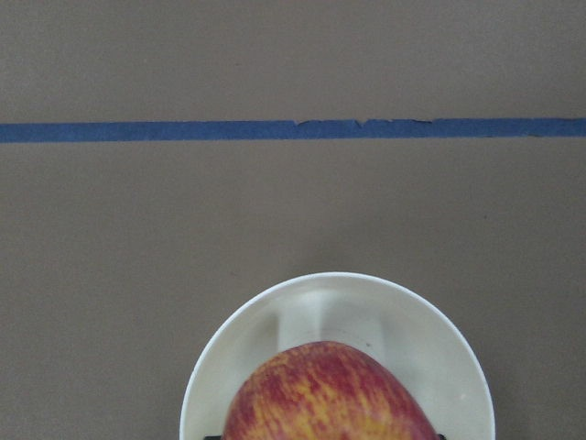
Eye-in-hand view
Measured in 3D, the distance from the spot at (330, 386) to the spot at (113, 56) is 18.6 centimetres.
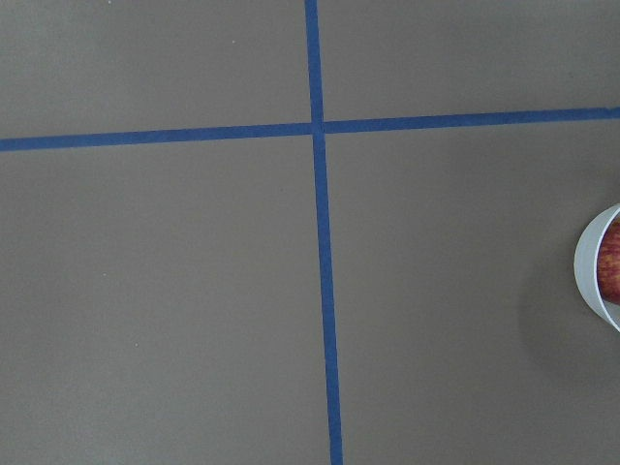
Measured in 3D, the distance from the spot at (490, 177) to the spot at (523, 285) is 9.0 centimetres.
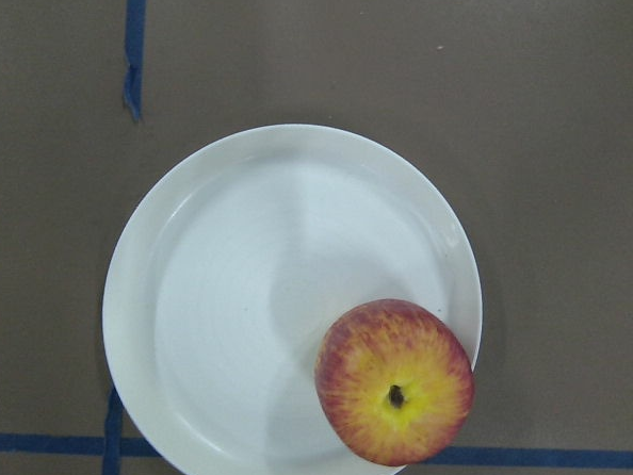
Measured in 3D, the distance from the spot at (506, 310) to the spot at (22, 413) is 25.8 centimetres.
